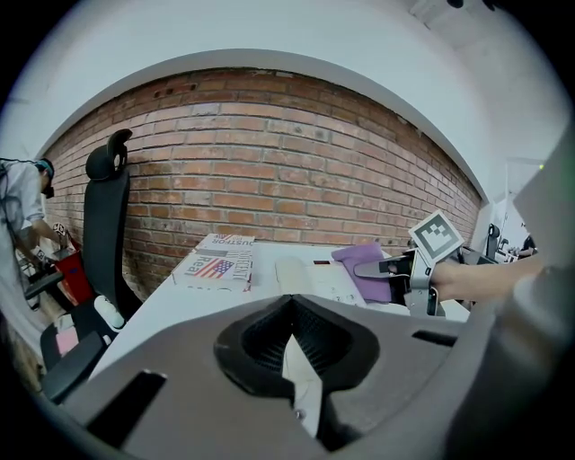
**Would pixel x=263, y=166 be more than 70 cm from the camera in this shot?**
No.

**Can you tell if pixel x=225, y=134 is more than 80 cm away from the camera?**
No.

**Between pixel x=345, y=207 and pixel x=399, y=271, which is nearer the lens?**
pixel x=399, y=271

**How much is the distance from pixel x=181, y=226 to pixel x=263, y=166? (in centimetres) Number only.**
41.7

